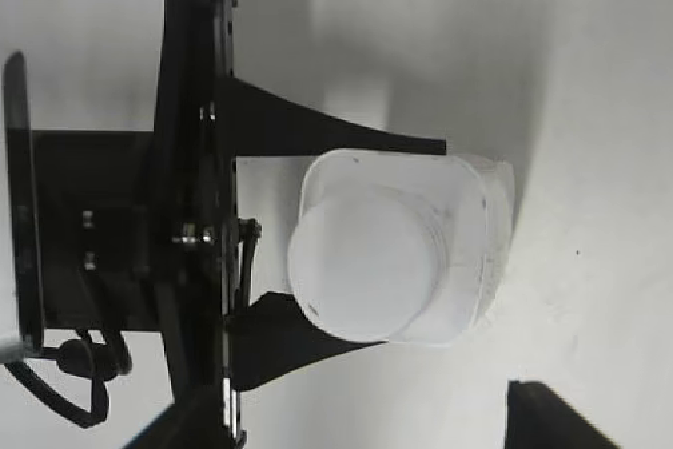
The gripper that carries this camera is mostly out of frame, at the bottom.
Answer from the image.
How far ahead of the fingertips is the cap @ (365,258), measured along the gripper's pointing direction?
It's 5.9 centimeters.
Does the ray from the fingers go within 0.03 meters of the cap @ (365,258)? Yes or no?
yes
